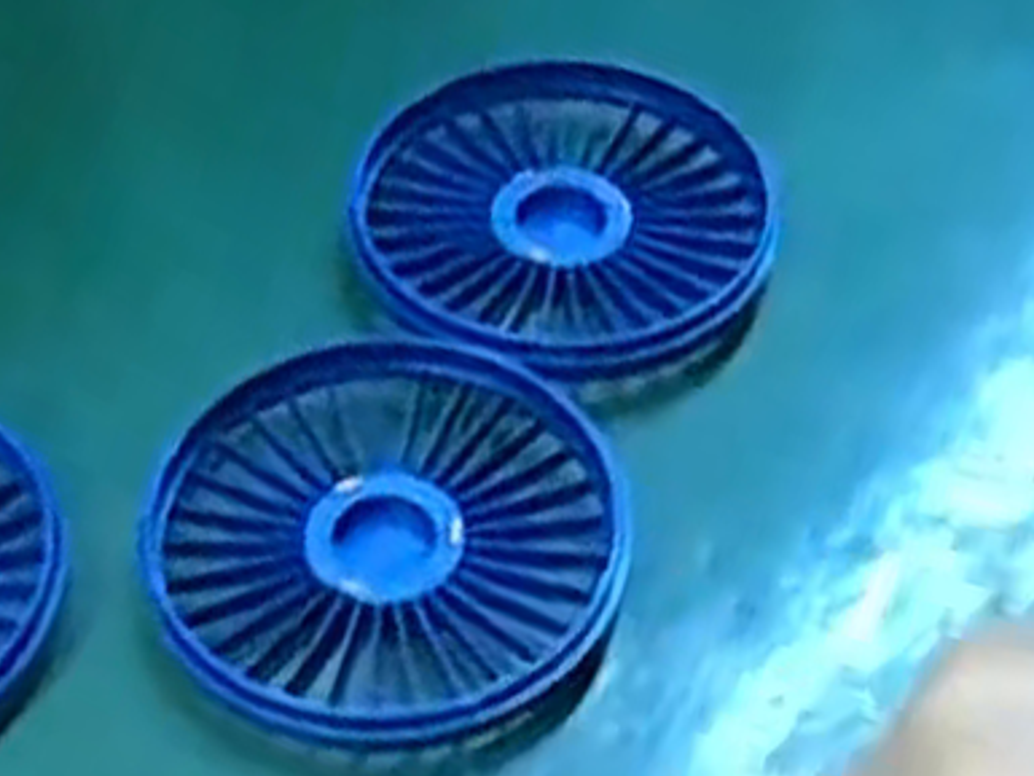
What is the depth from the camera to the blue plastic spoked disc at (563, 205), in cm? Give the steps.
Edge pixels: (348, 224), (777, 224)
Physical size across the line of sight ~ 9.0 cm
Apparent size = 777 - 348 = 429 px
Focal length ~ 2010 px
Distance from the camera = focal length * physical size / apparent size = 2010 * 9.0 / 429 = 42.2 cm
